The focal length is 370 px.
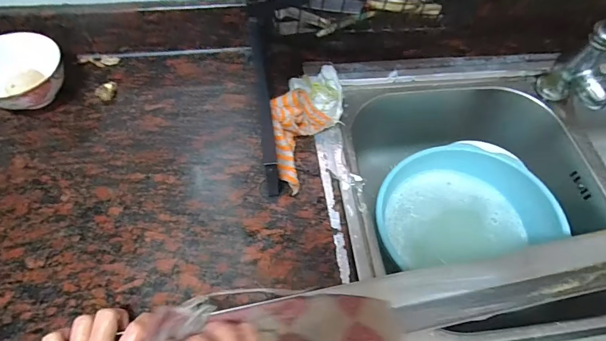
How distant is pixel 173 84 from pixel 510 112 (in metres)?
0.571

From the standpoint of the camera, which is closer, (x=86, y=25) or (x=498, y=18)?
(x=86, y=25)

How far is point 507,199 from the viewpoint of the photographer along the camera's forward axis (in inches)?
24.44

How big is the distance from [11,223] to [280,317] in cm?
34.1

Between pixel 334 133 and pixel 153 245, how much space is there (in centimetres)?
28.0

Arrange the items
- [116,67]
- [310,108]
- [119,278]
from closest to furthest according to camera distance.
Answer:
1. [119,278]
2. [310,108]
3. [116,67]

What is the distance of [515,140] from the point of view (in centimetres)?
64.8

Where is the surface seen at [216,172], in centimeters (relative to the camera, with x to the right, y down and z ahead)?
(-11.4, 0.3, 48.4)

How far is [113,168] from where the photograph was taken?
0.483m

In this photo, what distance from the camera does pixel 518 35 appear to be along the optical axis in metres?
0.636

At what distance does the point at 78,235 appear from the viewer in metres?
0.433

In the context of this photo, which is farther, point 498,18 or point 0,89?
point 498,18

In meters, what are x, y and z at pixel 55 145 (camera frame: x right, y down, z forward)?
(-0.338, -0.034, 0.498)

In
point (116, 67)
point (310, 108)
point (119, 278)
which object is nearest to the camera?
point (119, 278)

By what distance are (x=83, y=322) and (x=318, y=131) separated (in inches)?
13.79

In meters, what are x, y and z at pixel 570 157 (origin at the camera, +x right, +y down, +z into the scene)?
(0.413, -0.020, 0.565)

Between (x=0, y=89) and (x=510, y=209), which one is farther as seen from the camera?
(x=510, y=209)

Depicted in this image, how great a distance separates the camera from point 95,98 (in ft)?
1.786

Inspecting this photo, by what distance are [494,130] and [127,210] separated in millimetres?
625

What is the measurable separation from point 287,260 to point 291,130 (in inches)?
6.56

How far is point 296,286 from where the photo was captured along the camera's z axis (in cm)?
41.4

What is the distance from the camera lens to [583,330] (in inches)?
16.07

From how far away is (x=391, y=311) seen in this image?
0.387 metres
